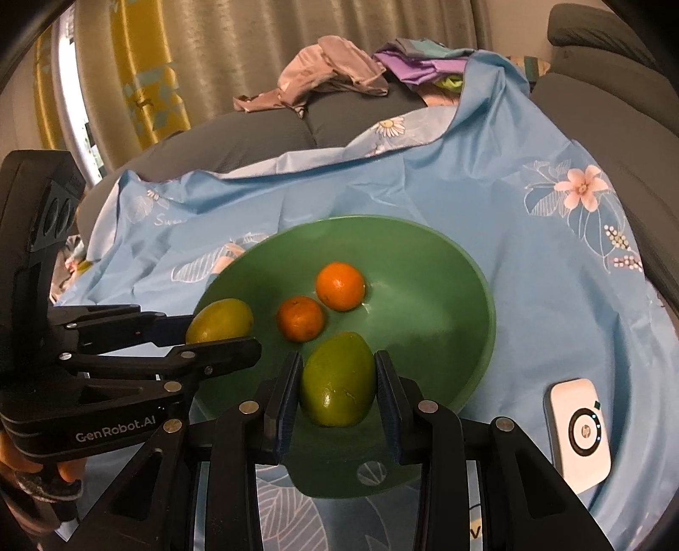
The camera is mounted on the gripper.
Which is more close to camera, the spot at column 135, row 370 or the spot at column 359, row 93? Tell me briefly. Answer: the spot at column 135, row 370
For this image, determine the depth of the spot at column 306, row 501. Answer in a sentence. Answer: It's about 13.3 cm away.
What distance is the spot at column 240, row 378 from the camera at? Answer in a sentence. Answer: The spot at column 240, row 378 sits about 17.9 cm away.
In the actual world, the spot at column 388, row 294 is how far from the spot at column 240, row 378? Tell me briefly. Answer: Roughly 15.3 cm in a straight line.
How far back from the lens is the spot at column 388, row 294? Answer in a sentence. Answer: It's 24.7 cm away.
